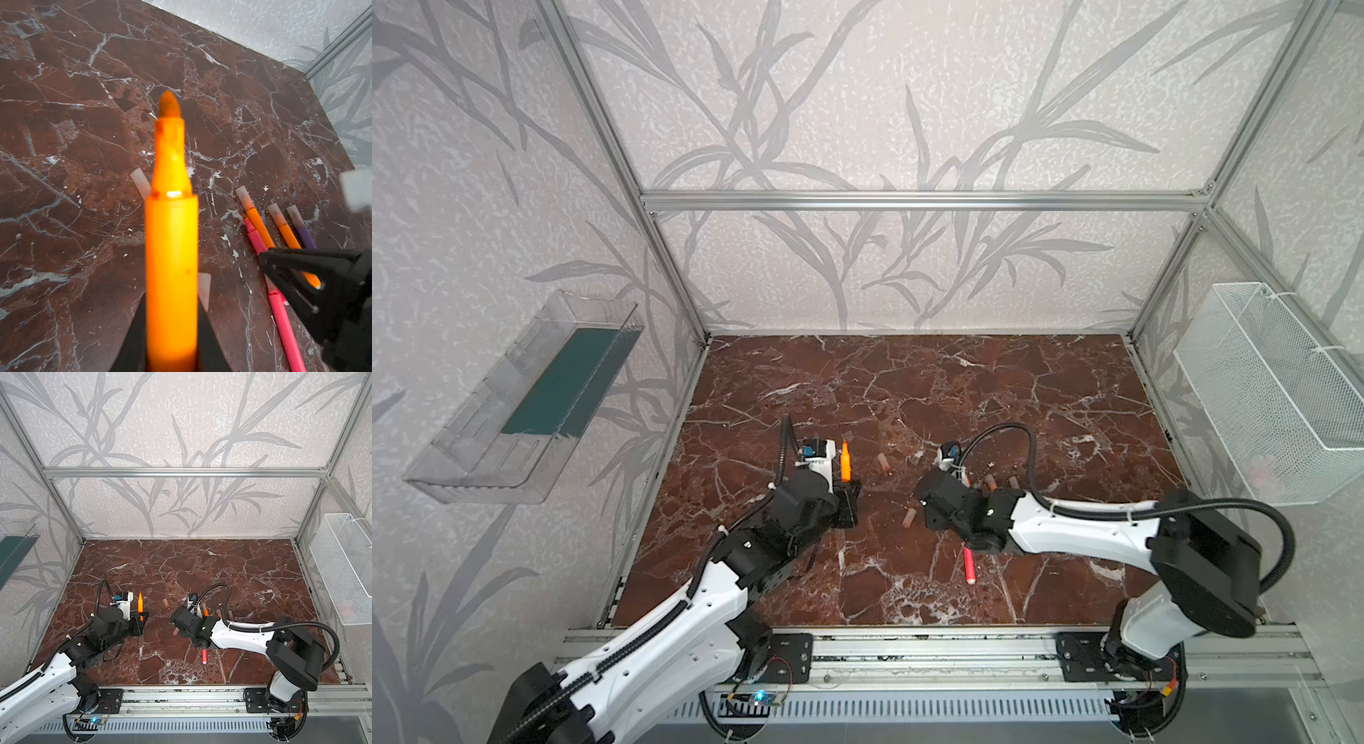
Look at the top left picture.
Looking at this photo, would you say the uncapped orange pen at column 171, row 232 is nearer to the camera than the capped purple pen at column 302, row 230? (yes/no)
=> Yes
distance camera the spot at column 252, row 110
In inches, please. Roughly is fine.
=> Estimated at 18 in.
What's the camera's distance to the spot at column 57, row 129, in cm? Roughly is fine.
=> Roughly 23 cm from the viewpoint.
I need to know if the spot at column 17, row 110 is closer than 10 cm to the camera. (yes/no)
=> No
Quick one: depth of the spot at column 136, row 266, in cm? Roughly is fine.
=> About 22 cm.
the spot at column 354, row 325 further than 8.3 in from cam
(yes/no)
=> No
